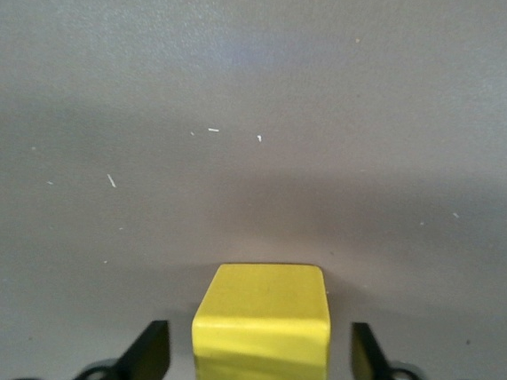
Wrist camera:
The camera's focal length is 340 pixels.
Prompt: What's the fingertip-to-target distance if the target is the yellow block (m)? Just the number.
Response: 0.047

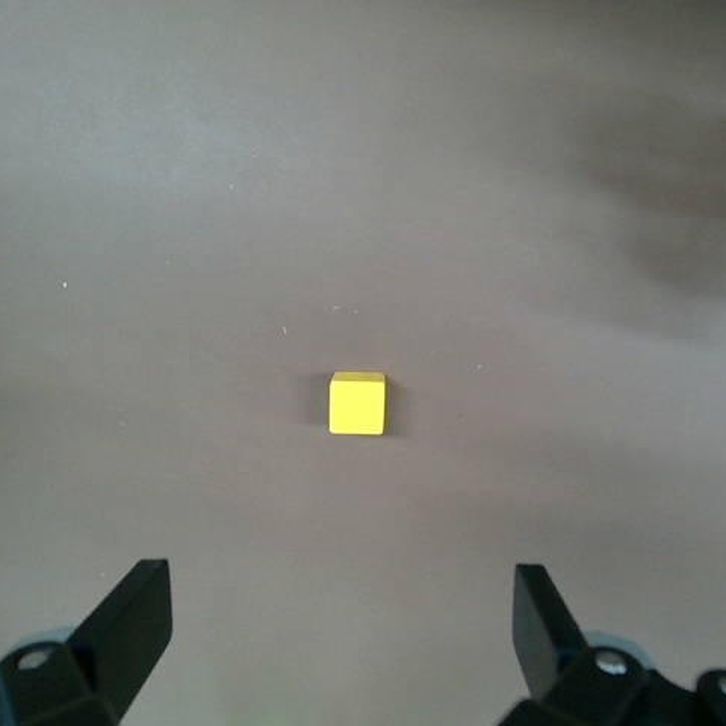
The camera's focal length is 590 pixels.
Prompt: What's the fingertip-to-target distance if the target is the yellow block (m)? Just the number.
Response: 0.370

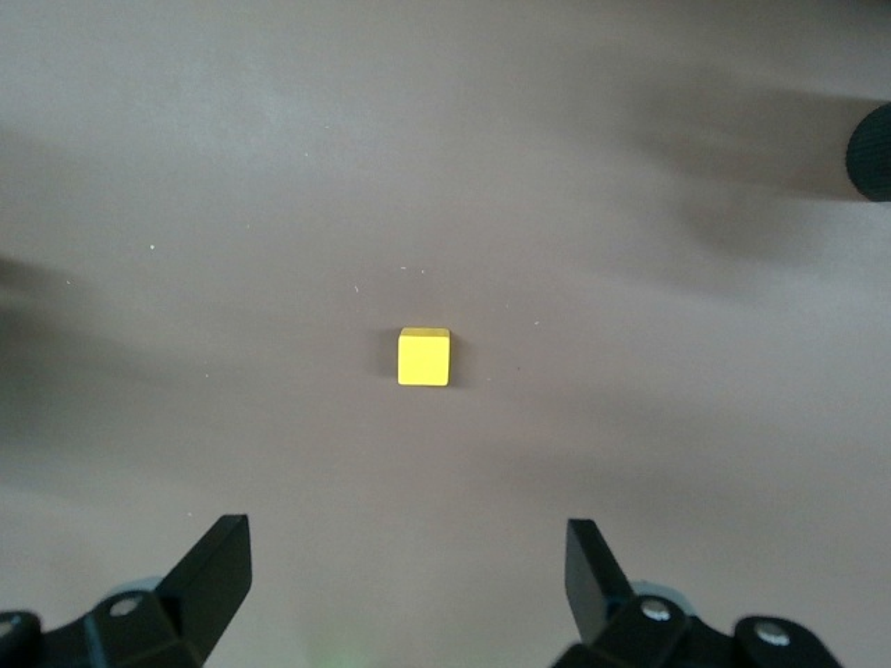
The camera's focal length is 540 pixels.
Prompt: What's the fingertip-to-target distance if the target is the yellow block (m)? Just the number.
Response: 0.368

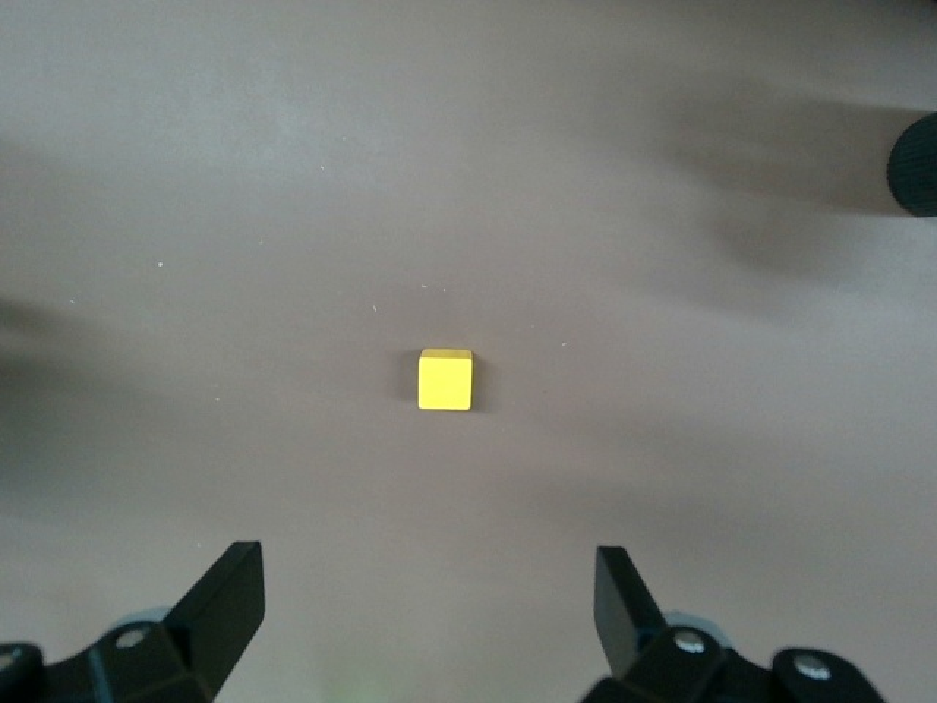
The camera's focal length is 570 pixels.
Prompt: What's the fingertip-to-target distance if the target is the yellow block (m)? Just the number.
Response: 0.368

